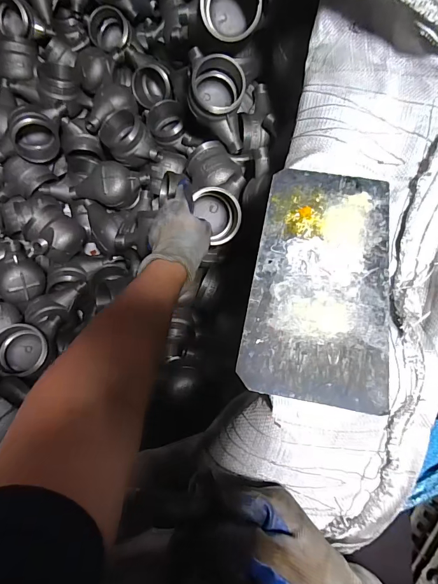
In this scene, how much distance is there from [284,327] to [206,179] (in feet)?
1.10

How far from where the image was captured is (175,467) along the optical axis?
36.2 cm

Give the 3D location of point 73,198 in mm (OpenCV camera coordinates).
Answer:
(-291, -188, 711)

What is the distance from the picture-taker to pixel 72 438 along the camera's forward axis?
0.22 meters

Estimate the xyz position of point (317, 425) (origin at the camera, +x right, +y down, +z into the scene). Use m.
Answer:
(0.076, 0.103, 0.274)

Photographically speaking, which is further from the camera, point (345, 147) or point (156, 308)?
point (345, 147)

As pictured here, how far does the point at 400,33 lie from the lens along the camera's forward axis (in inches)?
13.95

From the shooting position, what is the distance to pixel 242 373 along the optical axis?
28.8 cm

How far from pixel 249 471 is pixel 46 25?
88.1 centimetres

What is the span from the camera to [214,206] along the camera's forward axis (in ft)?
1.85

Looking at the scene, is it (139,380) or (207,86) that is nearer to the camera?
(139,380)

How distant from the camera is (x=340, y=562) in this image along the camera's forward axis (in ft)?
0.85

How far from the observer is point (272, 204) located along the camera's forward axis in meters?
0.36

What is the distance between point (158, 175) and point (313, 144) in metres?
0.37

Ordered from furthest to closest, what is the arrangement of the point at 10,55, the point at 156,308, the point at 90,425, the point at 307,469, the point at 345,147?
the point at 10,55, the point at 345,147, the point at 156,308, the point at 307,469, the point at 90,425

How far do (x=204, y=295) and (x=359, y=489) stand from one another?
352 millimetres

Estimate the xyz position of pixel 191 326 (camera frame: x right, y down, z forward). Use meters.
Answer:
(-0.048, 0.060, 0.622)

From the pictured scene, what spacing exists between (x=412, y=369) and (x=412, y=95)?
0.28 meters

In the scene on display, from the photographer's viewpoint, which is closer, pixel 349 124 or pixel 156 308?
pixel 156 308

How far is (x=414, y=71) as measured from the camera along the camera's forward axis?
14.09 inches

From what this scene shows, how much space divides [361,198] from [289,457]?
254 mm

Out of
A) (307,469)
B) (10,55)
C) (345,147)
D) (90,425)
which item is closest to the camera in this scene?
(90,425)

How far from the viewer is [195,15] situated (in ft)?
1.59
